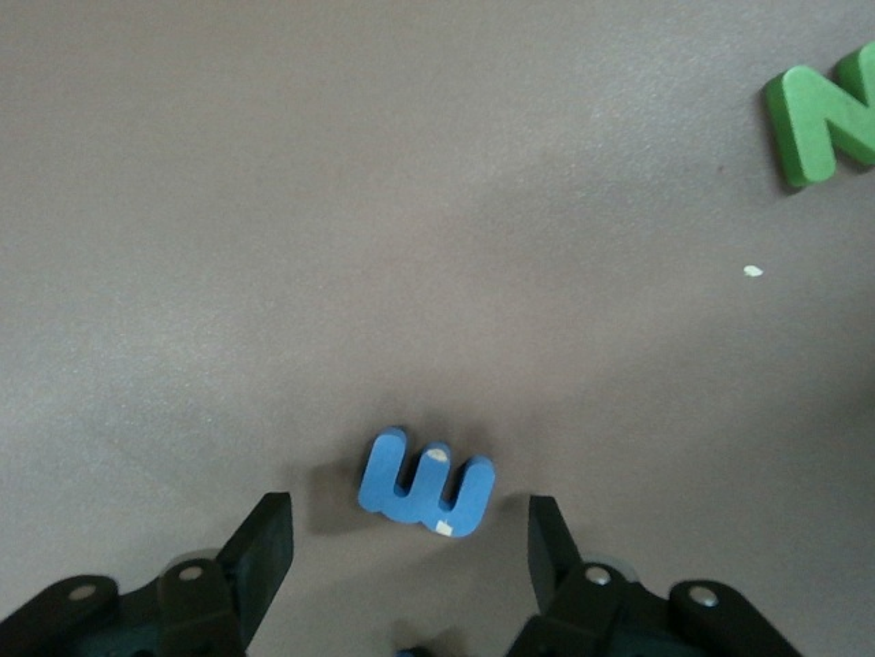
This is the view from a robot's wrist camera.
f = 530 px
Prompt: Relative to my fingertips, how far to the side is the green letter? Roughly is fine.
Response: right by 112 millimetres

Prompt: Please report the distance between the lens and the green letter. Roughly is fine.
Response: 142 millimetres

